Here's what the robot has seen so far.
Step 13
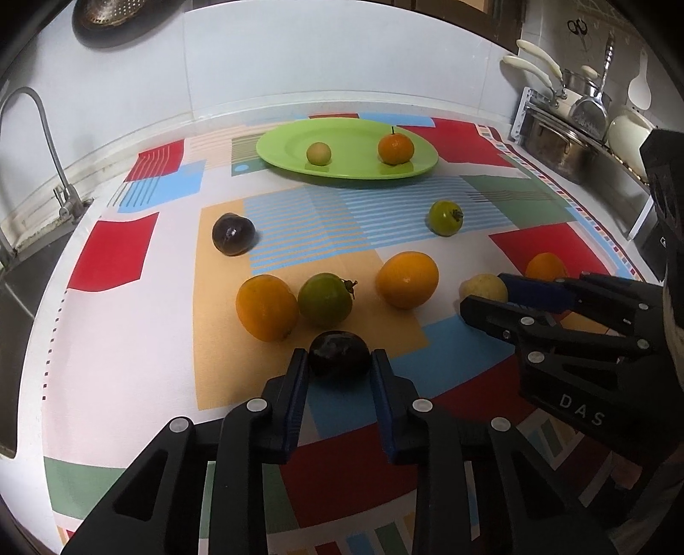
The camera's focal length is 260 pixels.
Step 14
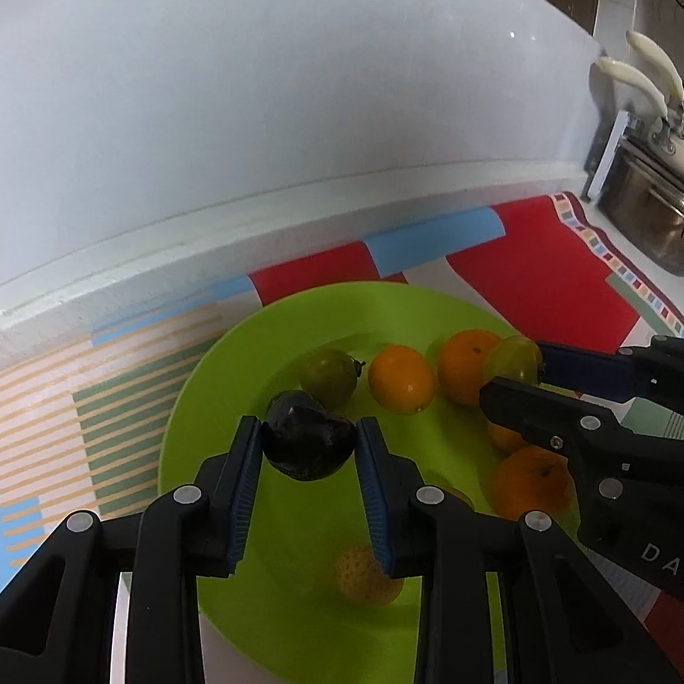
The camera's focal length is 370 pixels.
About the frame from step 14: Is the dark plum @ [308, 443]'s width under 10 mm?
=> No
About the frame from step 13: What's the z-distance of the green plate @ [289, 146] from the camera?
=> Its depth is about 283 mm.
